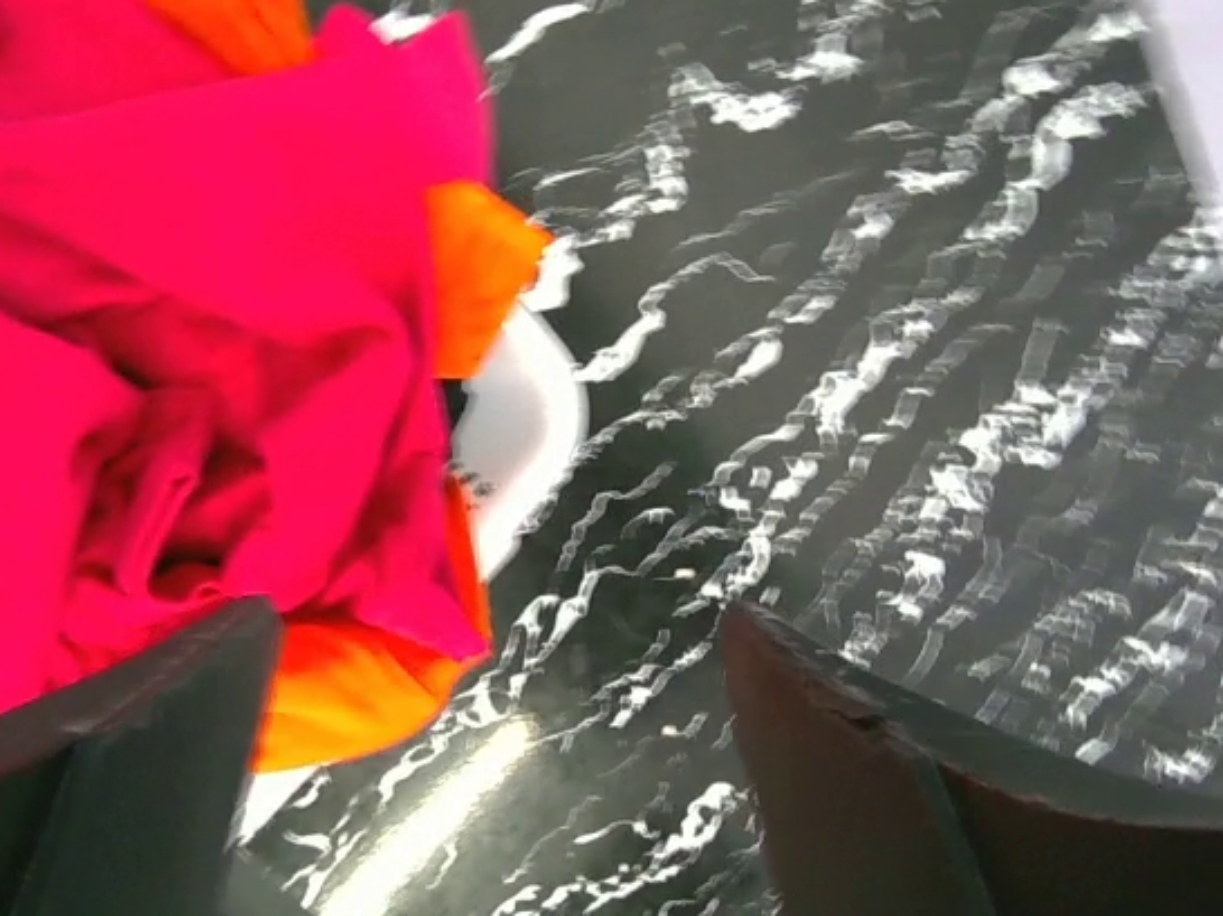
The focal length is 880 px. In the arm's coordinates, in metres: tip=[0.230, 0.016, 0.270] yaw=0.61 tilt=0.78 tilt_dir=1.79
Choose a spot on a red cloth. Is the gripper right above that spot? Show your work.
Red cloth: pixel (115, 328)
Going straight down, the gripper lands at: (364, 522)
Gap right in the picture ≈ -0.064 m
Gap up in the picture ≈ 0.053 m
Picture right, in the arm's axes = (cos(yaw), sin(yaw)) = (cos(0.61), sin(0.61)) = (0.820, 0.573)
Picture up, in the arm's axes = (-sin(yaw), cos(yaw)) = (-0.573, 0.820)
Move = gap right × picture right + gap up × picture up = -0.064 × (0.820, 0.573) + 0.053 × (-0.573, 0.820) = (-0.083, 0.007) m
Goal = tip + move = (0.230, 0.016) + (-0.083, 0.007) = (0.147, 0.023) m
Distance to move = √((-0.083)² + 0.007²) = 0.083 m
Lined up (within 0.02 m)? 0.083 ≥ 0.02, so no
